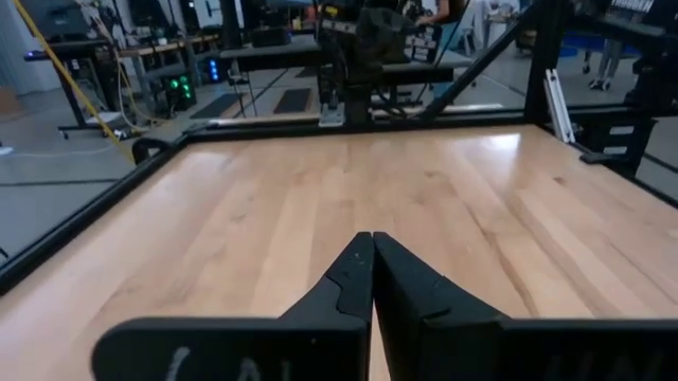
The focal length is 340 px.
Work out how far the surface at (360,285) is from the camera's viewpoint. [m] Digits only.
0.070
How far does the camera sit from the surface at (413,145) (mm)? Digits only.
650
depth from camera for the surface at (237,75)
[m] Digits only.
1.152
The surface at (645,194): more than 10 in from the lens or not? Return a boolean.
True
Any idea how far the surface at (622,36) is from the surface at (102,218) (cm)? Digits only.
96.7
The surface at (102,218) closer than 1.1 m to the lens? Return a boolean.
True
